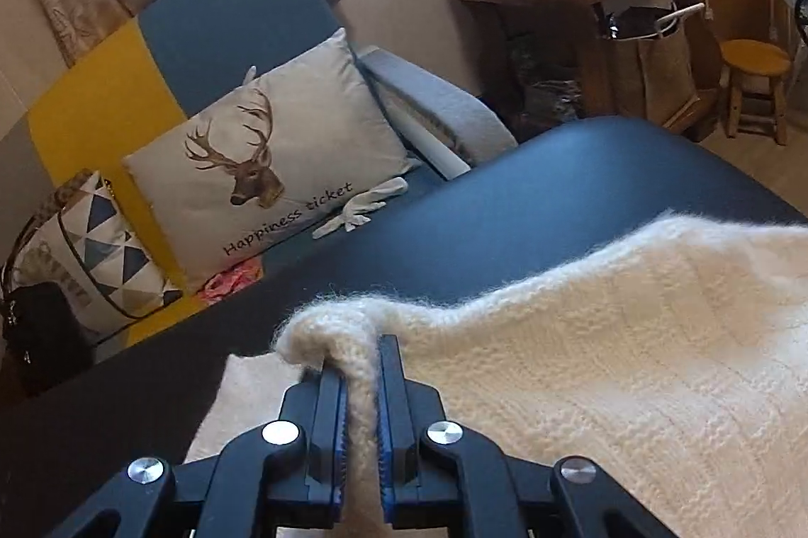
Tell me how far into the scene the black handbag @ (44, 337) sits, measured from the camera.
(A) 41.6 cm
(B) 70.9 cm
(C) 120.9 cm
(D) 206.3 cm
B

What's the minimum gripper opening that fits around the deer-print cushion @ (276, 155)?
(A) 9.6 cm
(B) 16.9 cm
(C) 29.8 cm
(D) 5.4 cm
C

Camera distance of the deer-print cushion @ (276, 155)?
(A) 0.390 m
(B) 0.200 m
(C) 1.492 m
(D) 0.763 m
D

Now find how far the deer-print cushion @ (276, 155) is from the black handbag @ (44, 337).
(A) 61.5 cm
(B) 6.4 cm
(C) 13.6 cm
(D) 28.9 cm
A

